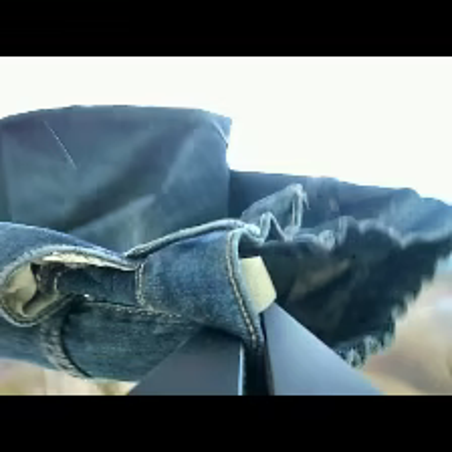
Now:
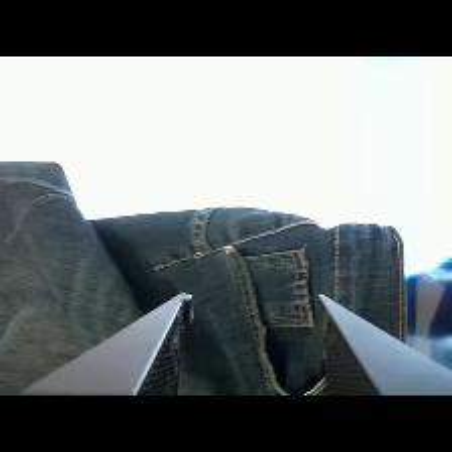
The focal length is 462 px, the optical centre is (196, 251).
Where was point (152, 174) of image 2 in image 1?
[303, 163]
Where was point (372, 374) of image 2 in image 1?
on the gripper
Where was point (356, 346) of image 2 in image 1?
on the gripper
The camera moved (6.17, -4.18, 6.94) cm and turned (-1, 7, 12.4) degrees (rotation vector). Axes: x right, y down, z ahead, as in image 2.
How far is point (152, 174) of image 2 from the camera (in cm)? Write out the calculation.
Same point in image 1: (303, 163)
Lens distortion: small
With the camera's turn undone = (303, 163) rotated by (1, -7, -12.4) degrees = (224, 142)
Disparity in x = 224 - 152 = 72 px
Pixels from centre = 224 - 196 = 28 px
Depth = (focal length * move right - pixels from centre * move ahead) / disparity = (462 * 6.17 - 28 * 6.94) / 72 = (2850.54 - 194.32) / 72 = 2656.22 / 72 = 36.9 cm
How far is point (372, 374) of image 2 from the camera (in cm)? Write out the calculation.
Same point in image 1: it moves with the camera, so can't triangulate
Depth by eye: about 11.2 cm
